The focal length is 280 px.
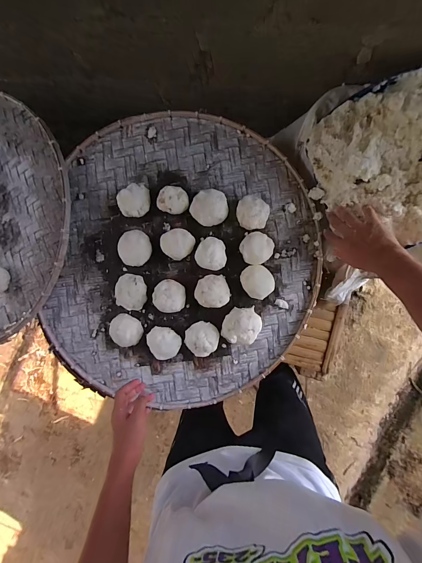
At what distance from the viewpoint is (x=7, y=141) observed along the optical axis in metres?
0.762

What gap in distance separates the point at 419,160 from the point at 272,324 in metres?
0.444

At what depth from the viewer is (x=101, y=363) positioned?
2.375 feet

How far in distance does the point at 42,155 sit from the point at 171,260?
1.431ft

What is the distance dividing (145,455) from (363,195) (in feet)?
4.776

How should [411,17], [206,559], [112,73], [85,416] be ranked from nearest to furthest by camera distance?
[206,559]
[411,17]
[112,73]
[85,416]

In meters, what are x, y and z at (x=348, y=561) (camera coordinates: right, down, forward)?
(0.098, 0.200, 0.202)

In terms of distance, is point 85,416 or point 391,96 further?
point 85,416

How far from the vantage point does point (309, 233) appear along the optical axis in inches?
26.23

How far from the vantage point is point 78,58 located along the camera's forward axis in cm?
67.8

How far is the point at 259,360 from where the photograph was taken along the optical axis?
683mm

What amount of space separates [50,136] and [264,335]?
0.727m

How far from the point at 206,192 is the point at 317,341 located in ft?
1.887

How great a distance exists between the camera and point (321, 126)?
2.009 feet

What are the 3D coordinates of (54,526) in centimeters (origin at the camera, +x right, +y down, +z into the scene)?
(-83.9, 130.9, 151.5)

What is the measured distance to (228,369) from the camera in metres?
0.689

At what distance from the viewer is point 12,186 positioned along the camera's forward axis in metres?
0.749

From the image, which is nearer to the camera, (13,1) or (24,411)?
(13,1)

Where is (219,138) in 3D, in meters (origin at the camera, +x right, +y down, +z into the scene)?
(0.021, -0.352, 0.696)

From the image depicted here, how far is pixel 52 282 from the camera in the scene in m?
0.707

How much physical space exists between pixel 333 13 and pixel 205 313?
60.8cm

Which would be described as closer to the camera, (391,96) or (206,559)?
(206,559)

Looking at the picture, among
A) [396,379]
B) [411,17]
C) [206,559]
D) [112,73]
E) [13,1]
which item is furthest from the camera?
[396,379]
